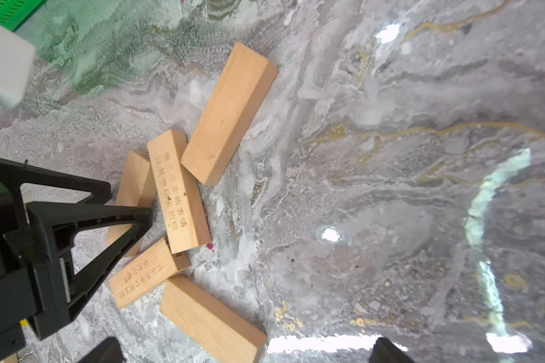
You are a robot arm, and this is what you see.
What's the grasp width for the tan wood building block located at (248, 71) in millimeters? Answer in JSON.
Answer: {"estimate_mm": 28}
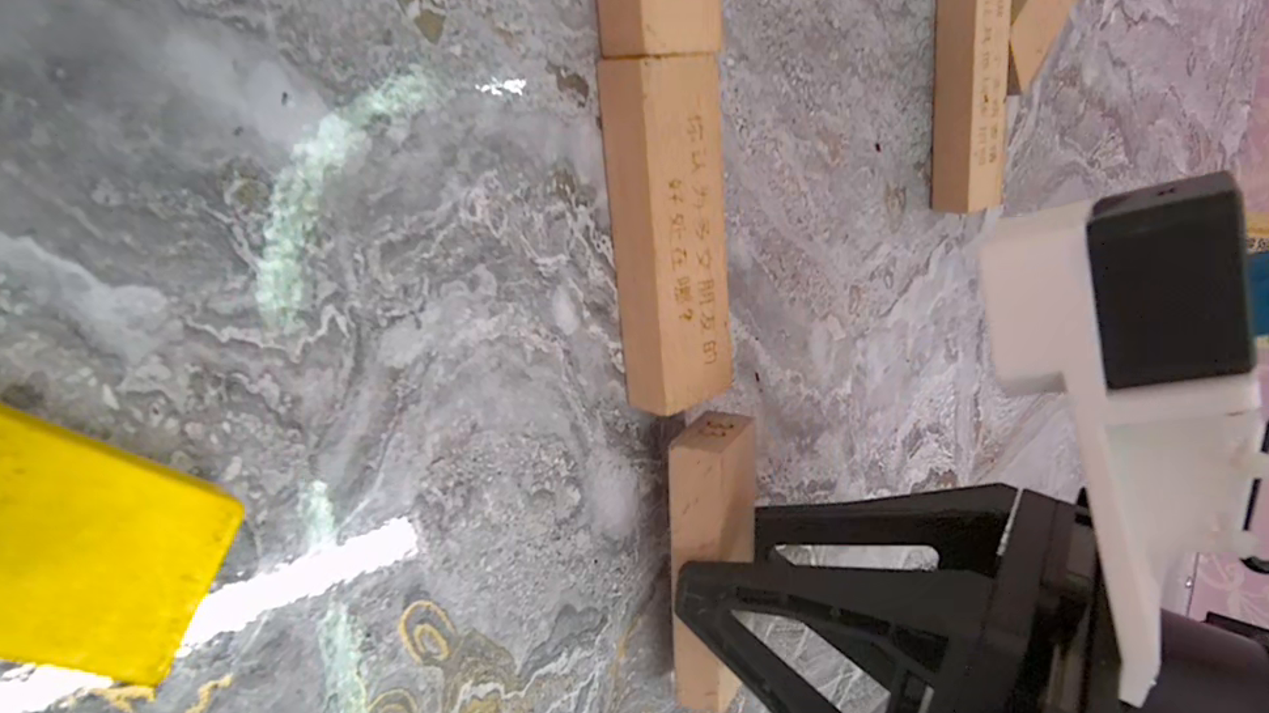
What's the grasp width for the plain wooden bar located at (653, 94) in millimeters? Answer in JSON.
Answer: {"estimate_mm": 26}
